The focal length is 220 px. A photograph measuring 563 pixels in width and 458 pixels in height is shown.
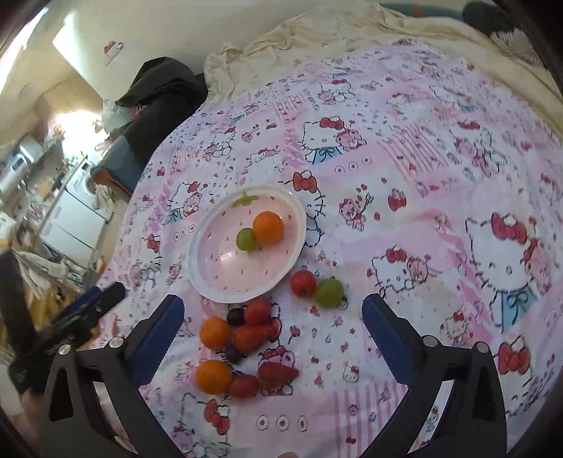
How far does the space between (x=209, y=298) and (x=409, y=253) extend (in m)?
0.252

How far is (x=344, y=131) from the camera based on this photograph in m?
0.341

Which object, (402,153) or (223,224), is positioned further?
(223,224)

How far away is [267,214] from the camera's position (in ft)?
0.980

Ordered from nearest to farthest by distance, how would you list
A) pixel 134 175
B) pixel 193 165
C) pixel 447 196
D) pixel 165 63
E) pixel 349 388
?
1. pixel 349 388
2. pixel 447 196
3. pixel 193 165
4. pixel 134 175
5. pixel 165 63

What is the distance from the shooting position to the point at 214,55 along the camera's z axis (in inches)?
39.33

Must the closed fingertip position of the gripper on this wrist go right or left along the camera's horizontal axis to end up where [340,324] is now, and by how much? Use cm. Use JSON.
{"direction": "right", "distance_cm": 7.0}

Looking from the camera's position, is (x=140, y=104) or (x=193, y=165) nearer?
(x=193, y=165)

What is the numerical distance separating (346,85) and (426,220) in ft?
1.371

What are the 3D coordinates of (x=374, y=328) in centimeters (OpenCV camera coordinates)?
(4.9, 4.5, 9.0)

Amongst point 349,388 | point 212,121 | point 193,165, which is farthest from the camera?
point 212,121

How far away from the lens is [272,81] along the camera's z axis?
69.7 cm

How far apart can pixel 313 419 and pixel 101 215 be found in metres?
3.021

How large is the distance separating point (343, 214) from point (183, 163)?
458 mm

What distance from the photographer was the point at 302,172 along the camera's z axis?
329 millimetres

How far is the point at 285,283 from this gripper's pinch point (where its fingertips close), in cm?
13.7

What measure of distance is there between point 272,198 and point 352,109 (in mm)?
254

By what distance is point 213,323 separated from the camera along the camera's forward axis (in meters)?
0.242

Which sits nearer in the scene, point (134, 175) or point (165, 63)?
point (134, 175)

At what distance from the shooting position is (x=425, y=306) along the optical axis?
0.165 m

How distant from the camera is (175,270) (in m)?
0.370

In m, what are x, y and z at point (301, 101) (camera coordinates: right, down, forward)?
(0.071, -0.326, 0.461)

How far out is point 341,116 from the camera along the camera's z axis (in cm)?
36.7

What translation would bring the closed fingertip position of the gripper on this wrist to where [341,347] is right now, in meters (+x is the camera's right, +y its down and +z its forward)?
(0.068, 0.076, 0.058)

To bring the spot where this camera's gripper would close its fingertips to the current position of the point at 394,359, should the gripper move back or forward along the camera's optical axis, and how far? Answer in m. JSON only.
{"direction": "back", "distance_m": 0.063}

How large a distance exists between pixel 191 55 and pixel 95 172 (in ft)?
3.813

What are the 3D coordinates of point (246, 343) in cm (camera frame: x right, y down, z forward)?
(-2.9, 11.9, 21.6)
